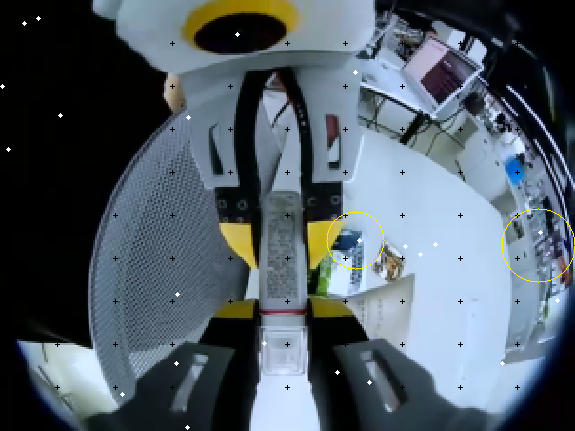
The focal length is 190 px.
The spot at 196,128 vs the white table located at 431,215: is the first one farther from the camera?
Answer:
no
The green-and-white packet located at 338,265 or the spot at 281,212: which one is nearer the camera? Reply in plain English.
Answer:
Going with the spot at 281,212.
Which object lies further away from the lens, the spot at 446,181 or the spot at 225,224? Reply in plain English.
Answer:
The spot at 446,181 is further away.
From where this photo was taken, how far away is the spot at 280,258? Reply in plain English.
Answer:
It's roughly 112 mm from the lens.
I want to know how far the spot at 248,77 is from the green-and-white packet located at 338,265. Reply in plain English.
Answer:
About 265 mm, straight-line.
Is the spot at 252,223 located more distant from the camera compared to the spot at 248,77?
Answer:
yes
